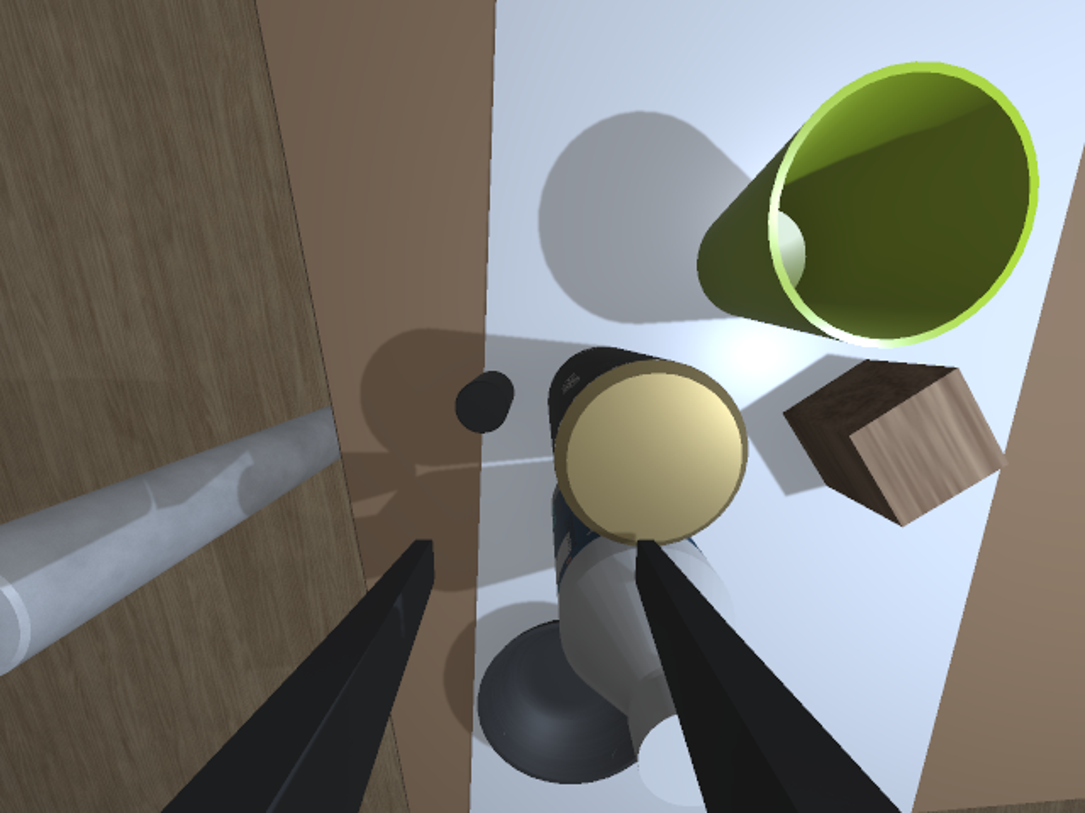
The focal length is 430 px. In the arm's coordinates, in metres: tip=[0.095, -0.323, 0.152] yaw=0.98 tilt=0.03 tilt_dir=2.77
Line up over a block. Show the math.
Block: pixel (897, 437)
Where the gripper would land: (537, 452)
Gap right in the picture ≈ 0.175 m
Gap up in the picture ≈ 0.025 m
Picture right, in the arm's axes = (cos(yaw), sin(yaw)) = (cos(0.98), sin(0.98)) = (0.557, 0.830)
Picture up, in the arm's axes = (-sin(yaw), cos(yaw)) = (-0.830, 0.557)
Move = gap right · picture right + gap up · picture up = 0.175 · (0.557, 0.830) + 0.025 · (-0.830, 0.557) = (0.077, 0.159) m
Target = tip + move = (0.095, -0.323) + (0.077, 0.159) = (0.172, -0.164) m
Distance to move = √(0.077² + 0.159²) = 0.177 m
Lined up before the move (within 0.02 m)? 0.177 ≥ 0.02, so no
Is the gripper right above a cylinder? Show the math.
Cylinder: pixel (485, 402)
Where the gripper would land: (537, 452)
Gap right in the picture ≈ -0.025 m
Gap up in the picture ≈ 0.040 m
Picture right, in the arm's axes = (cos(yaw), sin(yaw)) = (cos(0.98), sin(0.98)) = (0.557, 0.830)
Picture up, in the arm's axes = (-sin(yaw), cos(yaw)) = (-0.830, 0.557)
Move = gap right · picture right + gap up · picture up = -0.025 · (0.557, 0.830) + 0.040 · (-0.830, 0.557) = (-0.047, 0.002) m
Target = tip + move = (0.095, -0.323) + (-0.047, 0.002) = (0.048, -0.321) m
Distance to move = √((-0.047)² + 0.002²) = 0.047 m
Lined up (within 0.02 m)? 0.047 ≥ 0.02, so no
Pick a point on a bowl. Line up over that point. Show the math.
Bowl: pixel (550, 713)
Where the gripper would land: (537, 452)
Gap right in the picture ≈ 0.010 m
Gap up in the picture ≈ -0.186 m
Picture right, in the arm's axes = (cos(yaw), sin(yaw)) = (cos(0.98), sin(0.98)) = (0.557, 0.830)
Picture up, in the arm's axes = (-sin(yaw), cos(yaw)) = (-0.830, 0.557)
Move = gap right · picture right + gap up · picture up = 0.010 · (0.557, 0.830) + (-0.186) · (-0.830, 0.557) = (0.160, -0.095) m
Target = tip + move = (0.095, -0.323) + (0.160, -0.095) = (0.255, -0.418) m
Distance to move = √(0.160² + (-0.095)²) = 0.186 m
Lined up before the move (within 0.02 m)? 0.186 ≥ 0.02, so no
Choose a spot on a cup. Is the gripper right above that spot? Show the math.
Cup: pixel (882, 212)
Where the gripper would land: (537, 452)
Gap right in the picture ≈ 0.157 m
Gap up in the picture ≈ 0.129 m
Picture right, in the arm's axes = (cos(yaw), sin(yaw)) = (cos(0.98), sin(0.98)) = (0.557, 0.830)
Picture up, in the arm's axes = (-sin(yaw), cos(yaw)) = (-0.830, 0.557)
Move = gap right · picture right + gap up · picture up = 0.157 · (0.557, 0.830) + 0.129 · (-0.830, 0.557) = (-0.020, 0.202) m
Target = tip + move = (0.095, -0.323) + (-0.020, 0.202) = (0.075, -0.121) m
Distance to move = √((-0.020)² + 0.202²) = 0.203 m
Lined up (within 0.02 m)? 0.203 ≥ 0.02, so no
